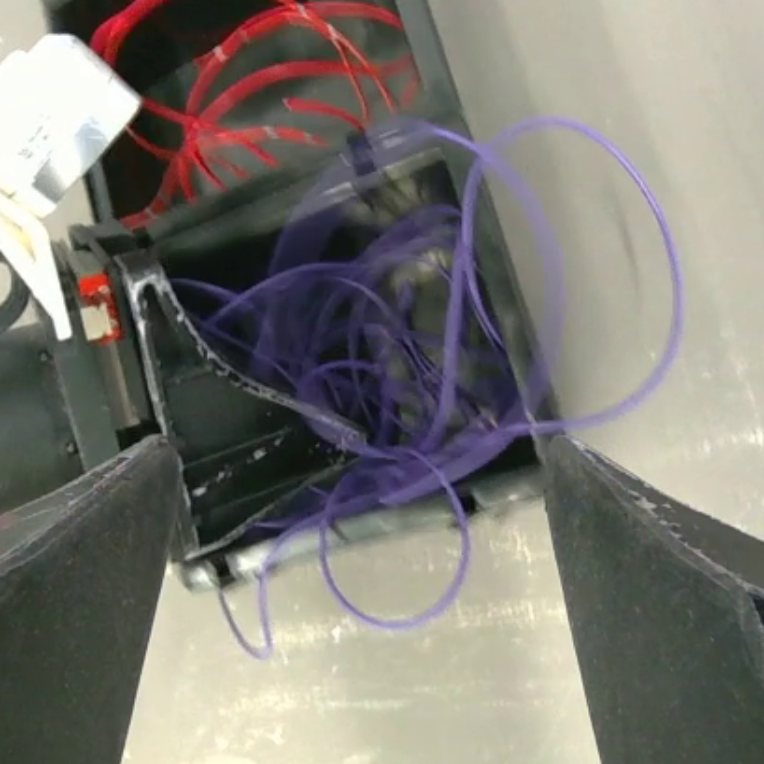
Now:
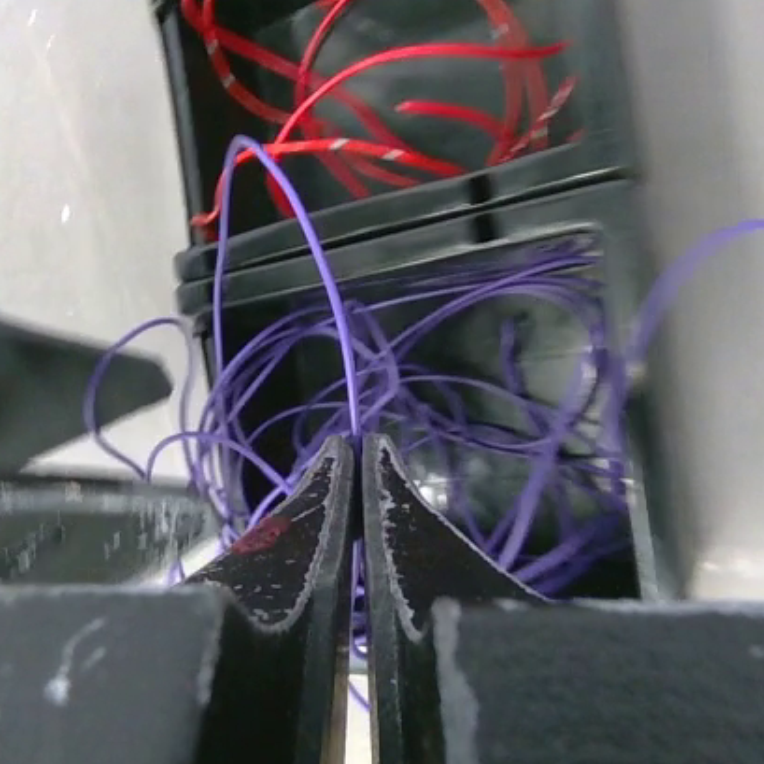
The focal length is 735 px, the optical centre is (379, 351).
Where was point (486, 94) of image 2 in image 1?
[343, 113]
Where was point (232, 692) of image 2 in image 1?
on the gripper
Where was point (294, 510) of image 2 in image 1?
on the gripper
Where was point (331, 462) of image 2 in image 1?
on the gripper
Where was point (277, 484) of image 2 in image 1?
hidden
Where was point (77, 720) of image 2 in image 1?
on the gripper
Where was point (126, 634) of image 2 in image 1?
on the gripper
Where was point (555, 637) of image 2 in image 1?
on the gripper
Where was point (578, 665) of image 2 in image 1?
on the gripper
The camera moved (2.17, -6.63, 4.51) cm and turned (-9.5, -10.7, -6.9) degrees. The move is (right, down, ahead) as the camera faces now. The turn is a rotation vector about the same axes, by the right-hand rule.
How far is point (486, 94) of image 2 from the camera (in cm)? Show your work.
Match in image 1: (343, 113)
Lens distortion: small
Corrected for the turn = (343, 113) rotated by (9.5, 10.7, 6.9) degrees = (523, -29)
Parallax in y = -29 − 94 = -123 px
Pixels from centre = -29 − 351 = -380 px
Depth = (focal length × move down − pixels from centre × move ahead) / parallax = (735 × (-6.63) − (-380) × 4.51) / (-123) = (-4873.05 − (-1713.8)) / (-123) = -3159.25 / (-123) = 25.7 cm
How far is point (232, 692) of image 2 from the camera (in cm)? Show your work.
Match in image 1: it moves with the camera, so can't triangulate
Depth ≈ 3.5 cm
